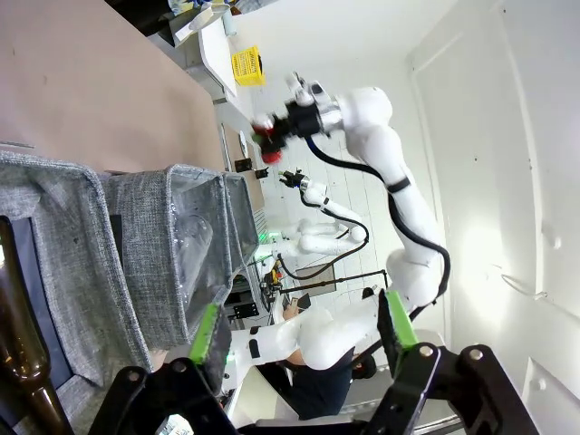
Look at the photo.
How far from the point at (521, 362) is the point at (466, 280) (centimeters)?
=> ~110 centimeters.
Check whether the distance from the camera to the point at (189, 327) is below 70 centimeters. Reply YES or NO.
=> YES.
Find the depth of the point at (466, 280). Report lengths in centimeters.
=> ~304 centimeters.
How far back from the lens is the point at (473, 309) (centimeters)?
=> ~295 centimeters.
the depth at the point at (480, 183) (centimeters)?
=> ~243 centimeters.
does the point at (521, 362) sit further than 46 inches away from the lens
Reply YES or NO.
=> YES.
